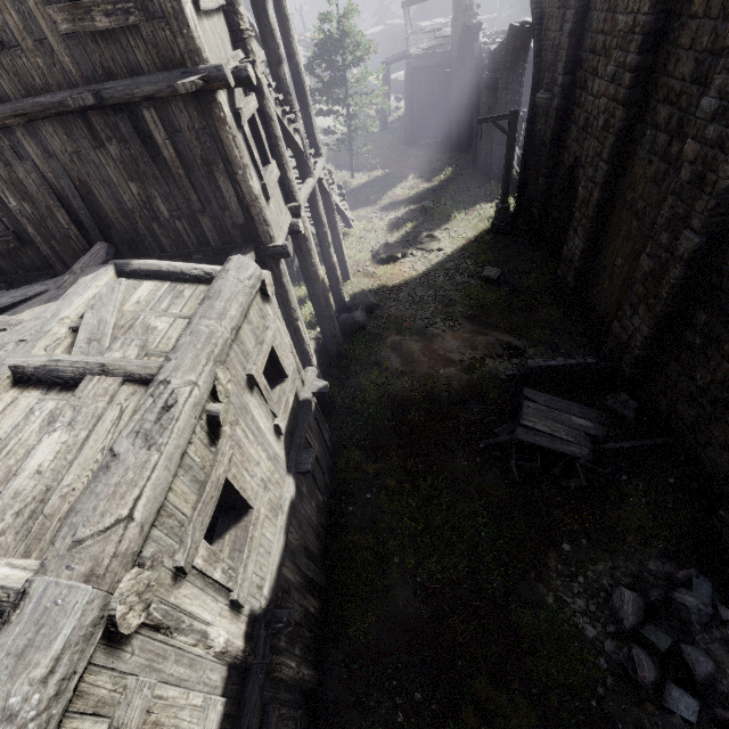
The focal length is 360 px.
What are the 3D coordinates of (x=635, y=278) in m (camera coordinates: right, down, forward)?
(6.67, -2.12, 8.98)

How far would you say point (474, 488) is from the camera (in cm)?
861

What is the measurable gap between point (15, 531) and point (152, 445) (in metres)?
1.19

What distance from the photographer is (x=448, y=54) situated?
82.0 ft

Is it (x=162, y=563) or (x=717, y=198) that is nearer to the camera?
(x=162, y=563)

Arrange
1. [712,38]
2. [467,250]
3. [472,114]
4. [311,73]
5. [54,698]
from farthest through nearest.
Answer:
[472,114] > [311,73] > [467,250] > [712,38] > [54,698]

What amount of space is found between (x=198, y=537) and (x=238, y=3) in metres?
8.84

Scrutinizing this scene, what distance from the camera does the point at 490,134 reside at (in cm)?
2078

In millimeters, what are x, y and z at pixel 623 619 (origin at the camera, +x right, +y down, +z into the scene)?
(4568, 4488, 6426)

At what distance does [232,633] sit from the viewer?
4059mm

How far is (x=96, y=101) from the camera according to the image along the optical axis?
5617 mm

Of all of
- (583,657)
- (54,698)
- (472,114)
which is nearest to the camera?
(54,698)

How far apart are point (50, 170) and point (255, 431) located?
6.29 meters

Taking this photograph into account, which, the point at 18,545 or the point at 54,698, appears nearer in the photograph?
the point at 54,698

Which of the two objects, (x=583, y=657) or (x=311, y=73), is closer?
(x=583, y=657)

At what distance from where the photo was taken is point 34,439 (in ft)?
11.9

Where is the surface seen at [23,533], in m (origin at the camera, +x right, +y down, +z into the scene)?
(-2.78, 1.38, 2.97)

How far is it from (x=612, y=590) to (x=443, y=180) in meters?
22.3

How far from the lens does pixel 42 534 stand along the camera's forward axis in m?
2.97

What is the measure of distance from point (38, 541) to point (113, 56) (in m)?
6.75

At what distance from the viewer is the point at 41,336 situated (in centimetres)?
442

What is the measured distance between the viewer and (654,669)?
227 inches

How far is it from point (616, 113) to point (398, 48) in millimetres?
50966
